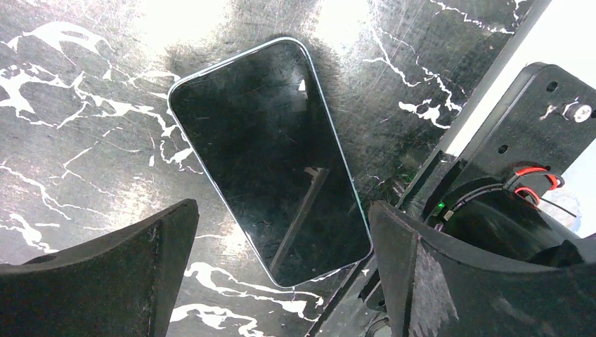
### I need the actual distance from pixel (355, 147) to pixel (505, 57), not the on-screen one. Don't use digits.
nine centimetres

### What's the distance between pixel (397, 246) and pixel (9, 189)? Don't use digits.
nineteen centimetres

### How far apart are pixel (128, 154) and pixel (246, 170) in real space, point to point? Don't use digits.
six centimetres

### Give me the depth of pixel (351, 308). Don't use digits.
twenty-five centimetres

